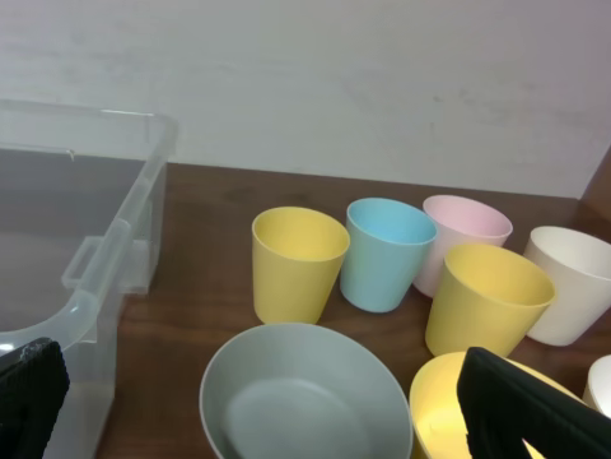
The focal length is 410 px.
What advance is still needed to bring the fingertips level with the container seen at [9, 189]? Answer in centimeters. Answer in JSON.
Answer: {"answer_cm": 28.1}
would 10 centimeters of forward travel leave the gripper short of the yellow cup seen at [301, 237]
Answer in JSON.
Answer: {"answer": true}
Approach-axis distance from fingertips to the teal cup seen at [391, 242], please. Answer in centimeters. Answer in JSON.
Answer: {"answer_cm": 21.1}
